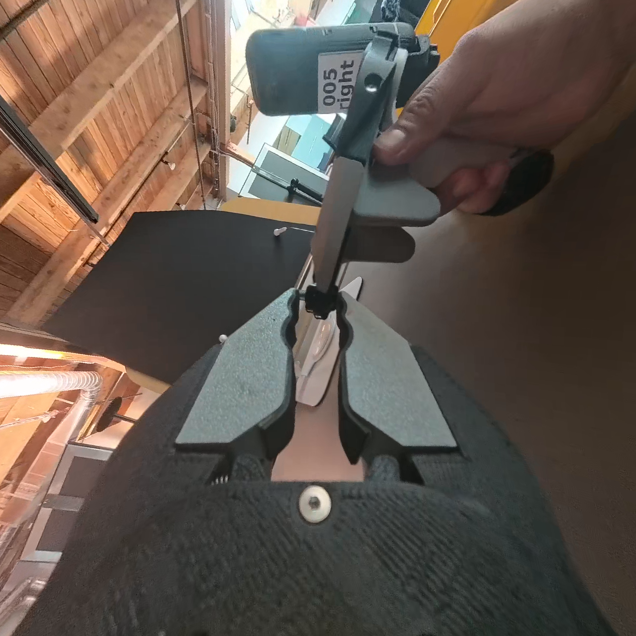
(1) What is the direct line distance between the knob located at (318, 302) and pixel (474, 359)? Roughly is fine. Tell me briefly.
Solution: Approximately 11 centimetres.
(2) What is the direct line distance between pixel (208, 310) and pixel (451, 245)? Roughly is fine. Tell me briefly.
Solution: Approximately 31 centimetres.
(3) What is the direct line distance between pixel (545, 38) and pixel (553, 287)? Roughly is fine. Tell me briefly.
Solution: Approximately 12 centimetres.
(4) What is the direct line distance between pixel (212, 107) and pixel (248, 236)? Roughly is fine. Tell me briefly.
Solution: Approximately 599 centimetres.
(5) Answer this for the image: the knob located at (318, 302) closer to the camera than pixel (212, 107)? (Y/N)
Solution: Y
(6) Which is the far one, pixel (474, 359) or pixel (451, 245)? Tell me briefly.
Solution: Probably pixel (451, 245).
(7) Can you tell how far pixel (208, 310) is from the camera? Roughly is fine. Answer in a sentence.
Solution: It's 38 centimetres away.
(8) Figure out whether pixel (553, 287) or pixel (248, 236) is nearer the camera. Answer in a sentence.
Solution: That's pixel (553, 287).
